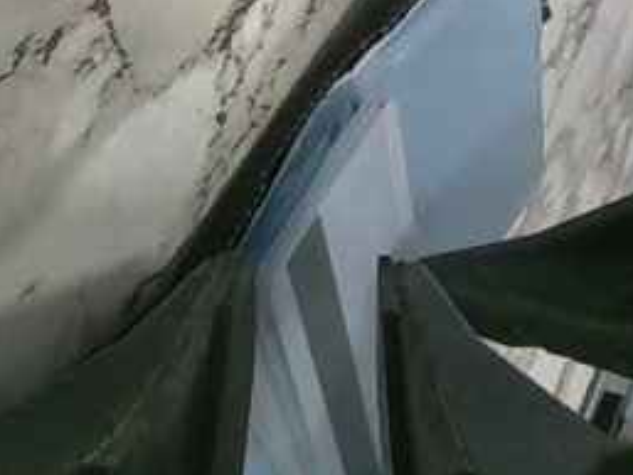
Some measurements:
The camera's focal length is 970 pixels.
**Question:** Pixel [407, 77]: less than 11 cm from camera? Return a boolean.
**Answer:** False

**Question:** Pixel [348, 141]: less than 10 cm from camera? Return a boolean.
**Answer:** False

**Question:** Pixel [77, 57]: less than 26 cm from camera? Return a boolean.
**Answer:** True

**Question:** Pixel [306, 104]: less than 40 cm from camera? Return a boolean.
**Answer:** True

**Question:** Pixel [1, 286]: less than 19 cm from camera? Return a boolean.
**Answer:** True

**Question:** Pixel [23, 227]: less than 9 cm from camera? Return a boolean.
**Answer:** False

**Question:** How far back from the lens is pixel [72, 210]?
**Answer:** About 13.6 cm.

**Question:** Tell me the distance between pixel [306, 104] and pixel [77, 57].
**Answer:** About 6.3 cm apart.

